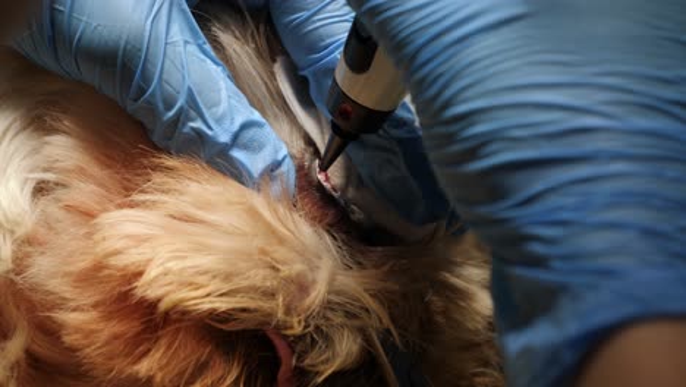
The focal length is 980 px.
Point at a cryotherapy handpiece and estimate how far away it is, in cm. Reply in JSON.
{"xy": [359, 93], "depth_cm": 35.5}
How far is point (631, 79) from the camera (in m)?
0.269
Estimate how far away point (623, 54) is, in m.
0.271
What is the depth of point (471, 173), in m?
0.280
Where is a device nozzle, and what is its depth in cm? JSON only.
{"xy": [332, 151], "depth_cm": 39.1}
